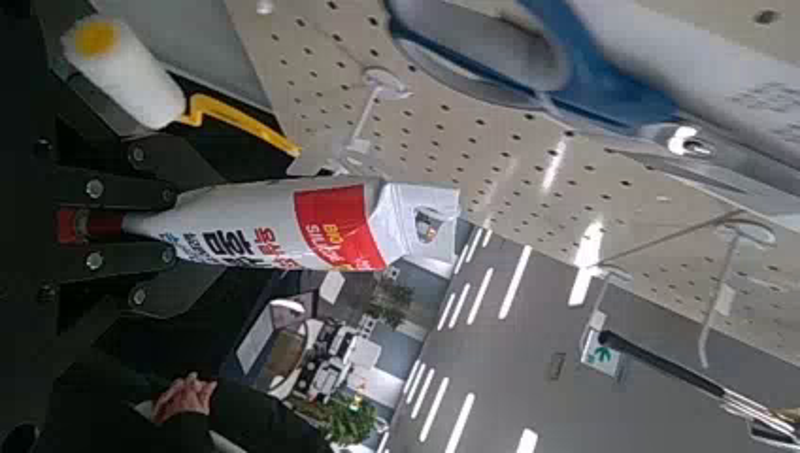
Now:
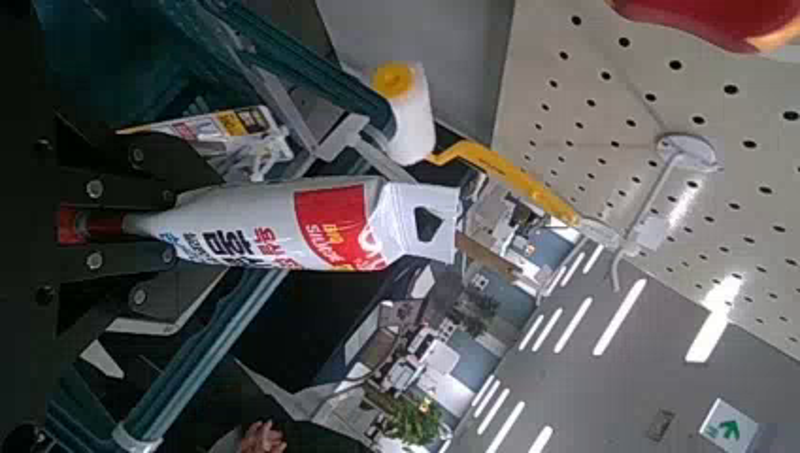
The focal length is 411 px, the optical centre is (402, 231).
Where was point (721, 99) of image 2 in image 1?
[372, 30]
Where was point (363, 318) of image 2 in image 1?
[252, 320]
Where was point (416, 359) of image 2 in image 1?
[339, 360]
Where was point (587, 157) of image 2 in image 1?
[336, 105]
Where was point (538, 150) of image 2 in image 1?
[304, 106]
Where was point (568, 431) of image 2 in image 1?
[487, 392]
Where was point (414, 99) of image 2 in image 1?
[120, 53]
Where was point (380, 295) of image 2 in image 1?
[266, 294]
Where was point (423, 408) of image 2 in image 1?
[354, 406]
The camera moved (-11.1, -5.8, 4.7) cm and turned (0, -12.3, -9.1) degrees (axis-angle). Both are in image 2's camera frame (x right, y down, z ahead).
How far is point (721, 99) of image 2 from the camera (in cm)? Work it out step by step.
Match in image 1: (372, 30)
Lens distortion: small
With the camera's turn undone = (372, 30) rotated by (0, 12.3, 9.1) degrees = (493, 32)
Shift in x = 493 - 721 = -228 px
Pixels from centre = 493 - 402 = 91 px
Depth = (focal length * move right - pixels from centre * move ahead) / shift = (411 * (-11.1) - 91 * 4.7) / (-228) = (-4562.1 - 427.7) / (-228) = -4989.8 / (-228) = 21.9 cm
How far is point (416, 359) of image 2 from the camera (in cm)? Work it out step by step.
Match in image 1: (339, 360)
Lens distortion: small
With the camera's turn undone = (339, 360) rotated by (0, 12.3, 9.1) degrees = (408, 354)
Shift in x = 408 - 416 = -8 px, too small to triangulate
Estimated depth ≈ 655.7 cm
